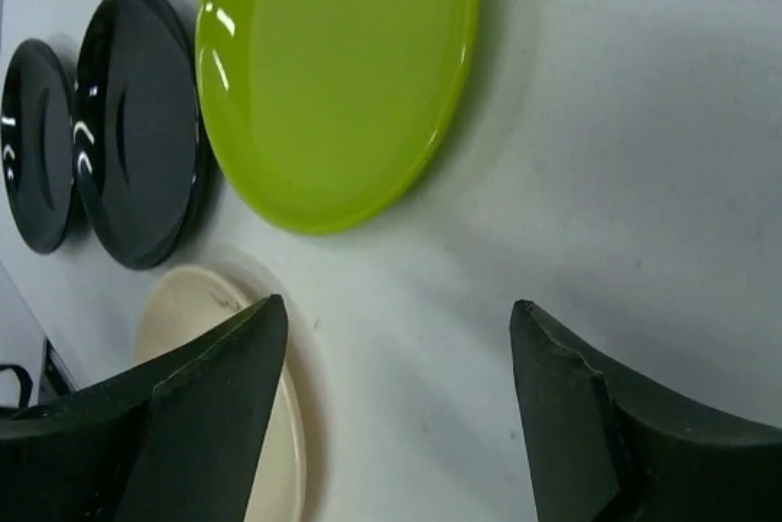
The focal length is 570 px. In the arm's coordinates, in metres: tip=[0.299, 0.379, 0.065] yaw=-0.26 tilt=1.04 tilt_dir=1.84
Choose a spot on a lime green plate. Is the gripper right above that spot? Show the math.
Lime green plate: at (337, 48)
Spot straight below the gripper: (490, 298)
Error right in the picture: about -0.064 m
Error up in the picture: about 0.090 m
Picture right, in the arm's axes = (cos(yaw), sin(yaw)) = (cos(-0.26), sin(-0.26)) = (0.966, -0.257)
Picture up, in the arm's axes = (-sin(yaw), cos(yaw)) = (0.257, 0.966)
Move = error right * picture right + error up * picture up = -0.064 * (0.966, -0.257) + 0.090 * (0.257, 0.966) = (-0.039, 0.103) m
New position = tip + move = (0.299, 0.379) + (-0.039, 0.103) = (0.260, 0.482) m
Distance to move = sqrt((-0.039)^2 + 0.103^2) = 0.110 m
Lined up (within 0.02 m)? 0.110 >= 0.02, so no
